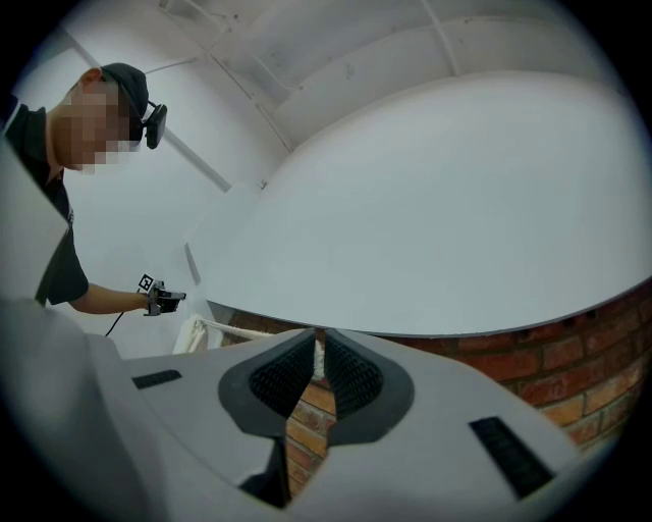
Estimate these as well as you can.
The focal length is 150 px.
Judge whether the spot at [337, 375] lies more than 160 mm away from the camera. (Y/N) N
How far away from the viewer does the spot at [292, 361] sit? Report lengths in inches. Roughly 3.0 in from the viewpoint.
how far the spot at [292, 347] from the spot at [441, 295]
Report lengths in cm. roughly 18.5 cm
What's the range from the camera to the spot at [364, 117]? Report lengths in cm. The depth is 80.7 cm.
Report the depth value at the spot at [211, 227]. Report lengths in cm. Close to 75.4 cm.
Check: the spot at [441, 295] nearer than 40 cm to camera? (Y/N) Y
